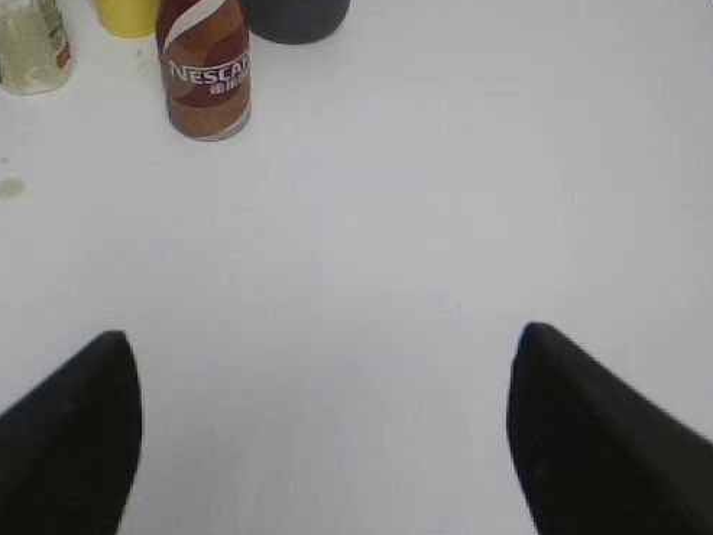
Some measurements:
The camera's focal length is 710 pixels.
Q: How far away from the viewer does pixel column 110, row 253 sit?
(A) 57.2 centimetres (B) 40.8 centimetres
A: (B)
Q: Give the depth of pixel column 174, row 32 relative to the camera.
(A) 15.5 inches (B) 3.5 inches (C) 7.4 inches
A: (A)
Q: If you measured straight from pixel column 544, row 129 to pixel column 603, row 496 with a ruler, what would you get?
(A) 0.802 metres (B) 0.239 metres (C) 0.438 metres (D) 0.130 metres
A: (C)
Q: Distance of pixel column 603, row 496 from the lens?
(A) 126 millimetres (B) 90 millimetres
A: (B)
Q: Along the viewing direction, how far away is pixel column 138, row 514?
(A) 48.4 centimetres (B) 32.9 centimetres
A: (B)
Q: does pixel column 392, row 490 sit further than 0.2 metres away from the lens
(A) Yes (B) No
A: (A)
